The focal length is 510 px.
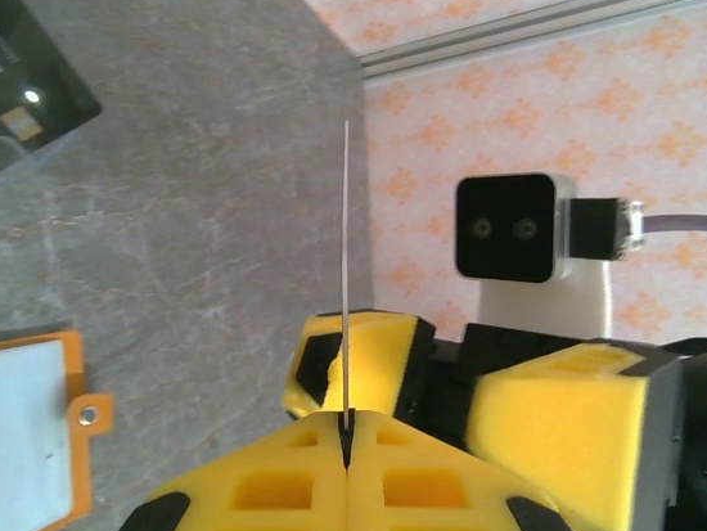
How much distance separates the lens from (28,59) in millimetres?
166

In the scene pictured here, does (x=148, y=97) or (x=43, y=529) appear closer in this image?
(x=43, y=529)

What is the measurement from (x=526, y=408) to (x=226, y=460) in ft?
0.21

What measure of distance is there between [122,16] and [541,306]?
1.089 ft

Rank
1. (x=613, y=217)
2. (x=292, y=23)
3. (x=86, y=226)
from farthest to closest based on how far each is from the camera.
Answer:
1. (x=292, y=23)
2. (x=86, y=226)
3. (x=613, y=217)

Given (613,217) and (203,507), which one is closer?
(203,507)

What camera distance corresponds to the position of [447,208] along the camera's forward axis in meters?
0.75

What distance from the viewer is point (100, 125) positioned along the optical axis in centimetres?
31.7

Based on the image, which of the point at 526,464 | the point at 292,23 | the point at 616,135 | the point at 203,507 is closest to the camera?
the point at 203,507

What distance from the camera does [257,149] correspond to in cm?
48.2

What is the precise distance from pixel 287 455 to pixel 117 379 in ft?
0.93

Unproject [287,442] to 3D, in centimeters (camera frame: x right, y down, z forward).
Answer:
(-1.0, 2.7, 7.8)

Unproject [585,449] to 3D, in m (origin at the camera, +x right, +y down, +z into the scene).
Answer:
(0.048, 0.038, 0.106)

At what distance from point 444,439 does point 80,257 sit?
235 mm

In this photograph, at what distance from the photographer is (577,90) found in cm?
69.2

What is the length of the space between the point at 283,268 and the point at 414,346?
0.33 metres

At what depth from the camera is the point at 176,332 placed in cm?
36.7

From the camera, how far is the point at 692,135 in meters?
0.63

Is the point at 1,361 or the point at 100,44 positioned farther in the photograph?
the point at 100,44

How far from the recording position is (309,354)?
0.15m

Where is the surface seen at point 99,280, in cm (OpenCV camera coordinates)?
(-15.8, 1.0, 30.9)

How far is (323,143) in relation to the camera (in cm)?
61.7

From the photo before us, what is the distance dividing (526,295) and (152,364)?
25.9 centimetres
